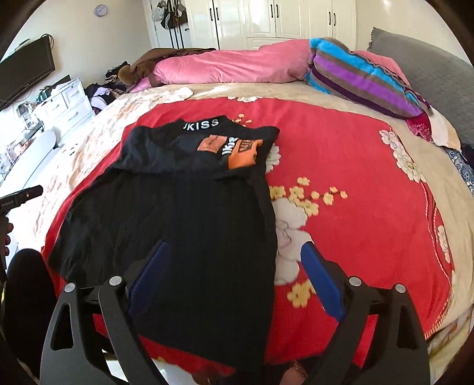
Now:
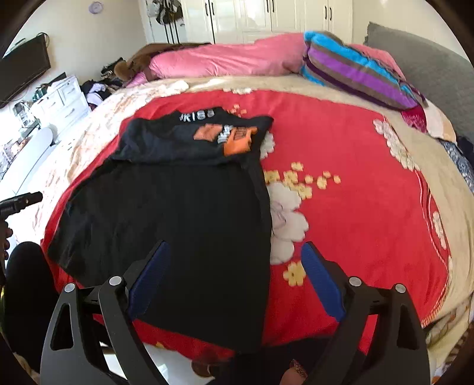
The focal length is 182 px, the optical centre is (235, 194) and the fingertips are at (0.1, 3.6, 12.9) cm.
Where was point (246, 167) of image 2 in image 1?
[251, 182]
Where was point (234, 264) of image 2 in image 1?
[237, 283]
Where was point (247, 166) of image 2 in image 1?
[252, 181]
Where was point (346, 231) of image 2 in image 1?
[351, 249]
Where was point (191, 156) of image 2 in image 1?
[194, 168]
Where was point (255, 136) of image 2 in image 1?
[261, 148]
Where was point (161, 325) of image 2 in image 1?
[162, 340]
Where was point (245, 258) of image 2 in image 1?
[249, 278]
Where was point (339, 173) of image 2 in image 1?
[345, 188]
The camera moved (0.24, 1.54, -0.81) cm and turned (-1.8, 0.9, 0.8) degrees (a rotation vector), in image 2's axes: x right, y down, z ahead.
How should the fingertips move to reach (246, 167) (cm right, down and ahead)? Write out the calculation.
Match in image 1: (251, 182)
Lens distortion: small
Without the rotation = (251, 182) rotated by (1.8, -0.9, -0.8) degrees = (248, 176)
Parallax in y = 176 - 167 = 9 px, too small to triangulate
Depth by eye: about 29.7 cm
Right of the camera = (x - centre x) * depth / focal length = (246 - 235) * 29.7 / 182 = 1.8 cm
Down from the camera = (y - centre y) * depth / focal length = (167 - 194) * 29.7 / 182 = -4.4 cm
From the fingertips = (right, down, depth) - fingertips = (1.8, -4.4, 29.7) - (0.1, 3.6, 12.9) = (1.7, -8.0, 16.8) cm
If I closed now, would that point be between the fingertips? no
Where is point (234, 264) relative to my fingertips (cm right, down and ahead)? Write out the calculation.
Match in image 1: (237, 283)
Lens distortion: too large to triangulate
Depth by eye: about 20.1 cm
Right of the camera: about -0.1 cm
Down from the camera: about 8.0 cm
From the fingertips = (right, down, depth) - fingertips = (-0.1, 8.0, 20.1) - (0.1, 3.6, 12.9) = (-0.2, 4.4, 7.2) cm
If I closed now, would that point be between the fingertips? no
